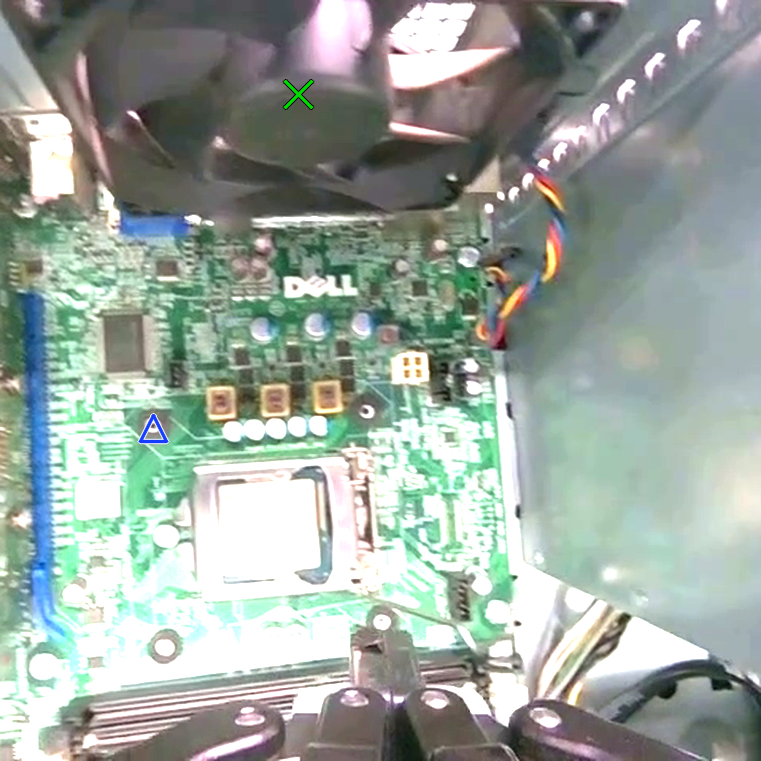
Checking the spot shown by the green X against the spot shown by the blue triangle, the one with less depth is the spot shown by the green X.
